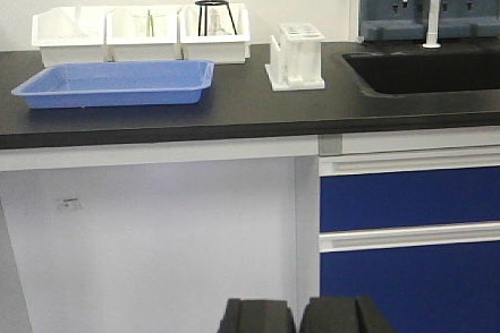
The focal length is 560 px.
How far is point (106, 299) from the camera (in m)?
1.396
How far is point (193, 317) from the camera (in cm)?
144.1
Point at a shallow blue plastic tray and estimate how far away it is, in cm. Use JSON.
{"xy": [41, 91], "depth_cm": 103.1}
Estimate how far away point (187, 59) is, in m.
1.288
